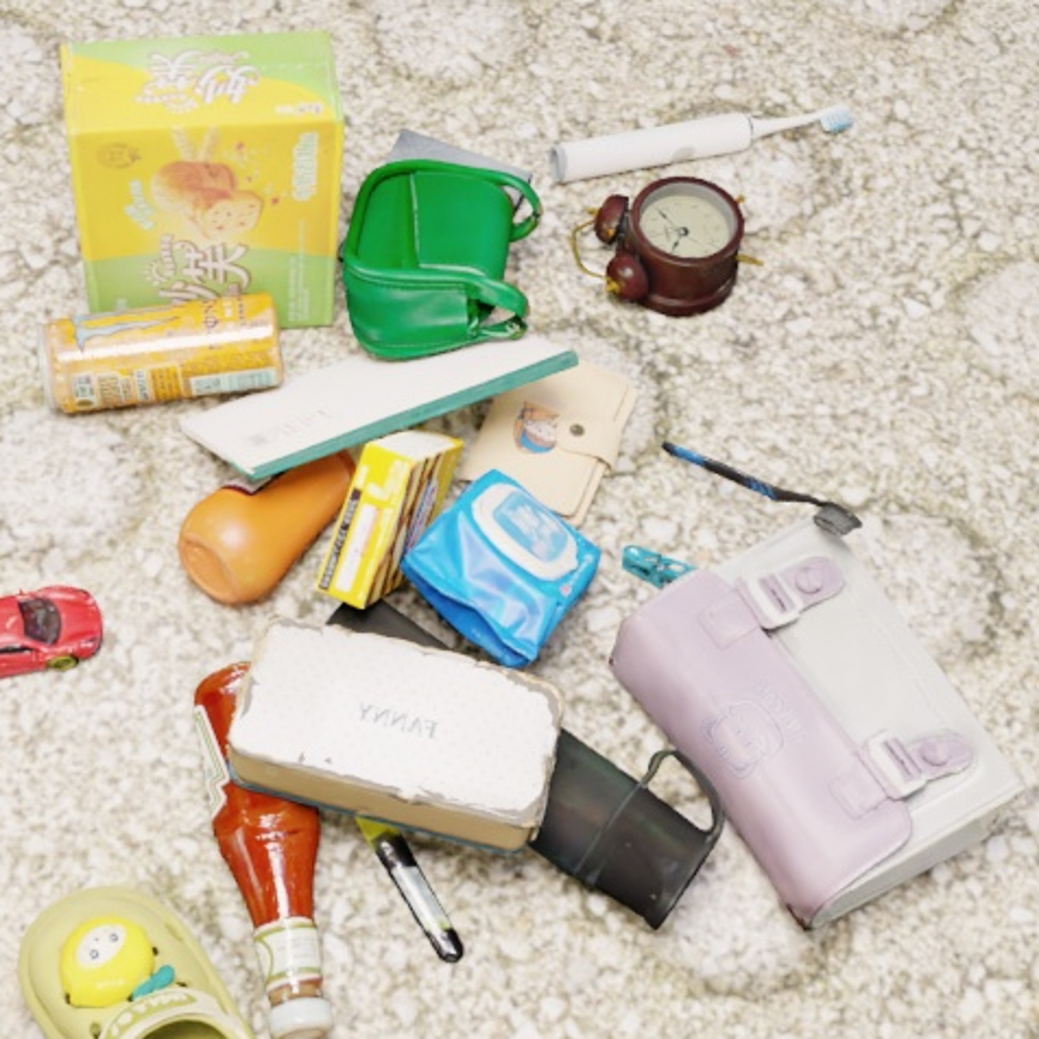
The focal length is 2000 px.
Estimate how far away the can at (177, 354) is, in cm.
123.0
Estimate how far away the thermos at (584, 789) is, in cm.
111.1
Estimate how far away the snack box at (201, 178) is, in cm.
120.6
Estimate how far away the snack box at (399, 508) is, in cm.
113.0
